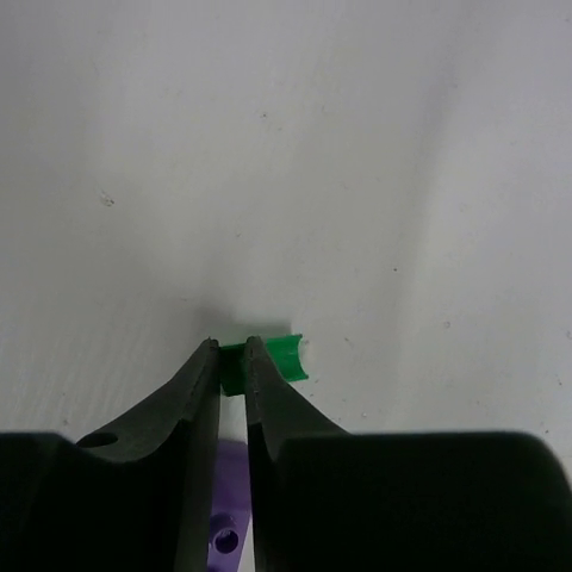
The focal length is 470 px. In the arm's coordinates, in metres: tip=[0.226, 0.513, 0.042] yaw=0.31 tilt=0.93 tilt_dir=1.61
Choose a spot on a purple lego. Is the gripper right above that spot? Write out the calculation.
Purple lego: at (230, 507)
Going straight down, the gripper lands at: (222, 346)
Offset right in the picture ~ -0.003 m
Offset up in the picture ~ -0.048 m
Picture right, in the arm's axes = (cos(yaw), sin(yaw)) = (cos(0.31), sin(0.31)) = (0.952, 0.305)
Picture up, in the arm's axes = (-sin(yaw), cos(yaw)) = (-0.305, 0.952)
Move = offset right * picture right + offset up * picture up = -0.003 * (0.952, 0.305) + (-0.048) * (-0.305, 0.952) = (0.012, -0.047) m
Target = tip + move = (0.226, 0.513) + (0.012, -0.047) = (0.238, 0.466) m
Length of the move = sqrt(0.012**2 + (-0.047)**2) = 0.049 m
Lined up (within 0.02 m)? 0.049 >= 0.02, so no
